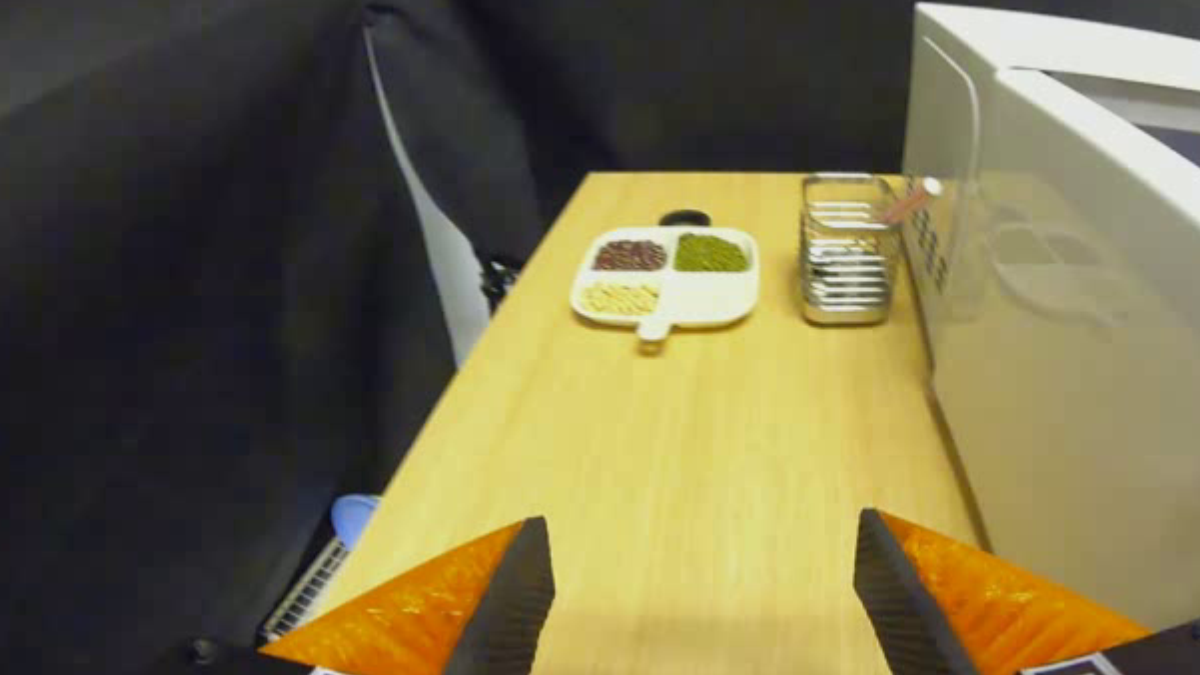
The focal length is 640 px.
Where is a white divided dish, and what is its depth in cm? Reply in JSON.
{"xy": [703, 300], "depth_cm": 51.3}
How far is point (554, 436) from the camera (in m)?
0.399
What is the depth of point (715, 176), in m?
0.768
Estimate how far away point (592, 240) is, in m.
0.637
